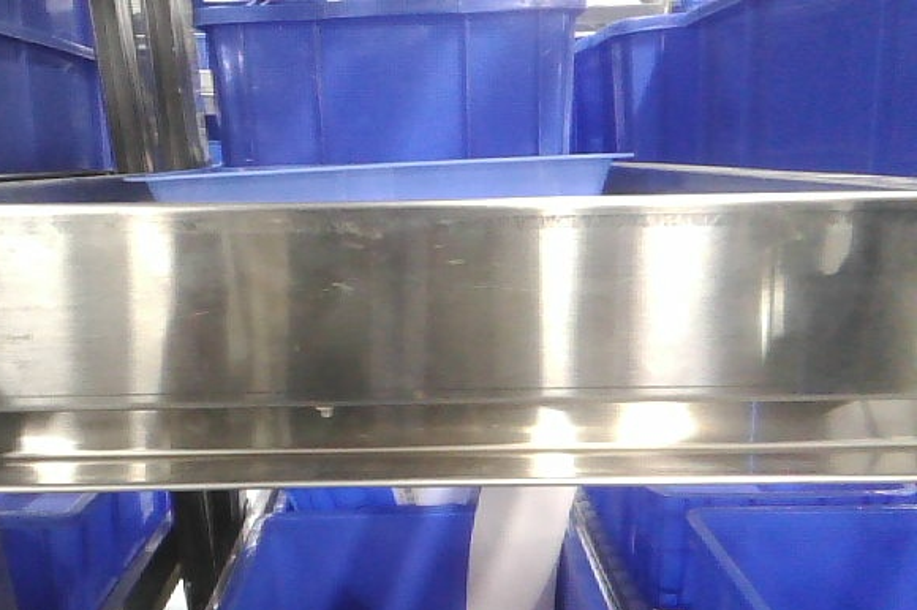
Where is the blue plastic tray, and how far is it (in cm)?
(516, 177), 49.1 cm
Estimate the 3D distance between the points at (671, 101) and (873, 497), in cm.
53.1
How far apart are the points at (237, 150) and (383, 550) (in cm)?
45.7
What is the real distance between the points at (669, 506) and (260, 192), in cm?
67.5
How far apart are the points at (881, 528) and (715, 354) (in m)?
0.790
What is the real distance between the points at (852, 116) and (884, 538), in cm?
56.9
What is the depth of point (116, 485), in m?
0.276
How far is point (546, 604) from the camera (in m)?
0.834
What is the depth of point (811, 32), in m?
0.576
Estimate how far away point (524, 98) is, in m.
0.724
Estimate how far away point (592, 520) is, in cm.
124.2
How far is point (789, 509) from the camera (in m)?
0.902
